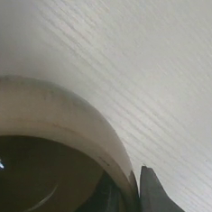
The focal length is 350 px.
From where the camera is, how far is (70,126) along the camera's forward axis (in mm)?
111

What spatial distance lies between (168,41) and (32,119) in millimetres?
116

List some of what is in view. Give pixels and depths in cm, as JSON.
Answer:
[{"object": "tan mug", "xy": [5, 116], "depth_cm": 10.7}]

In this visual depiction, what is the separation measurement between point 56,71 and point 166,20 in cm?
6.7

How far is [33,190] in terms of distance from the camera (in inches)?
6.65

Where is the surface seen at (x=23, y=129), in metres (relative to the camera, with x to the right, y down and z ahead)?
(-0.024, 0.007, 0.105)

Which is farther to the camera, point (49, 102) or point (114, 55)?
point (114, 55)

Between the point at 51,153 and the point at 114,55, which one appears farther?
the point at 114,55

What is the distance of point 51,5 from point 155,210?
0.415ft

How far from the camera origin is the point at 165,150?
0.22 meters

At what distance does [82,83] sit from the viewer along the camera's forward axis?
19.6 centimetres

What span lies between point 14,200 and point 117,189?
2.89 inches

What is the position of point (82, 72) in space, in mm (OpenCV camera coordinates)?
(-12, -18, 194)

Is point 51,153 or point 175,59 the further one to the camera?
point 175,59

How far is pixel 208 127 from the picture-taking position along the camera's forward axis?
0.22 metres

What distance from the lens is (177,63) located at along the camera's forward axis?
0.672 ft

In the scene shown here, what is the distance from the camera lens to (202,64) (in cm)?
20.8

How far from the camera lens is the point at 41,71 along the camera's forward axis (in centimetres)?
19.0
